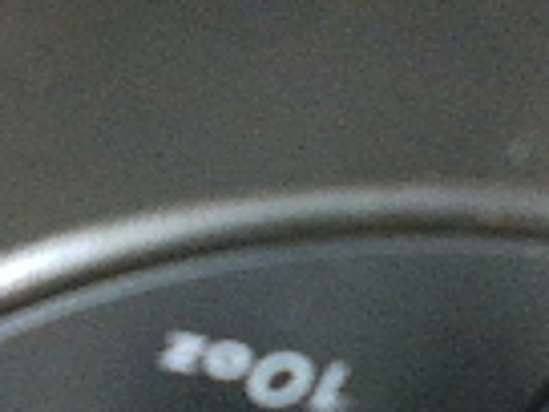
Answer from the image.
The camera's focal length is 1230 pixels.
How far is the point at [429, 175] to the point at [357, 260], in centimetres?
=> Just about 0.5 centimetres.
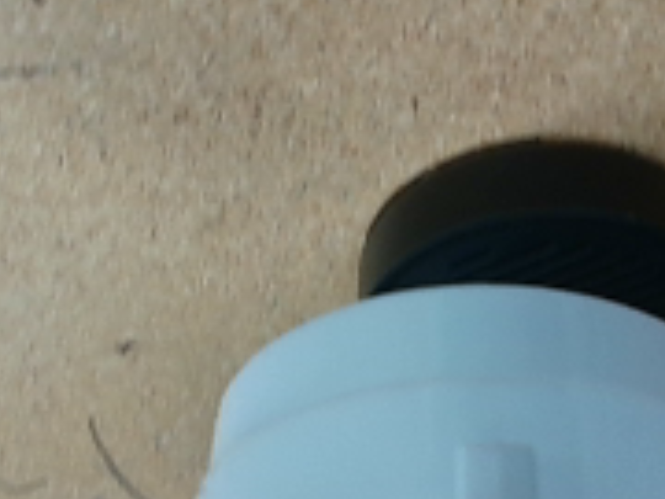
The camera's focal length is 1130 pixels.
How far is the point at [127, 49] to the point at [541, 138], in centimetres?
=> Just about 12.0 centimetres.
